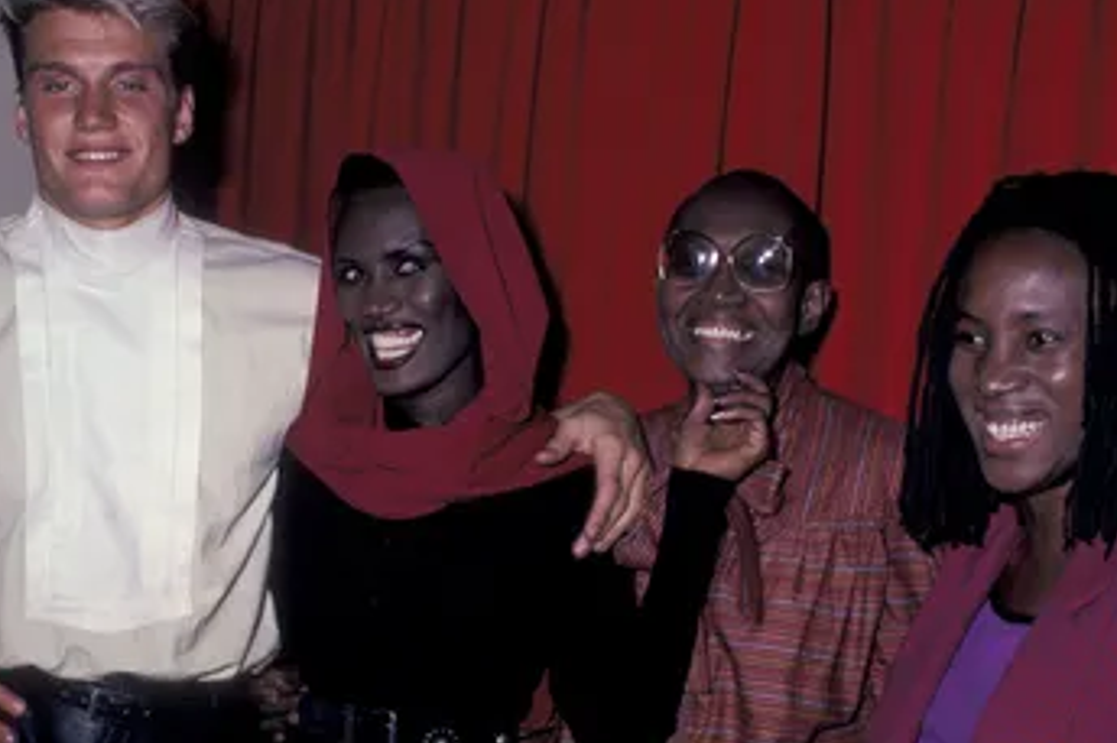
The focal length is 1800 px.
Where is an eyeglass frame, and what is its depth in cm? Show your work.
Position in the image: (732, 261)
Edges: (657, 254), (793, 264)
Span in pixels = √((793 − 657)² + (264 − 254)²) = 136 px
True span ≈ 13.3 cm
Depth = focal length × true span / span in pixels = 1800 × 13.3 / 136 = 176.0 cm
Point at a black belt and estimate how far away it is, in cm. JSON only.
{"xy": [131, 692], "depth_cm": 179.5}
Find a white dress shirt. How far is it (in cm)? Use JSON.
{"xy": [60, 436], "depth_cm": 181.8}
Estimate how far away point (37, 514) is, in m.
1.80
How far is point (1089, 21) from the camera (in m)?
1.84
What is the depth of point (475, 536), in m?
1.75
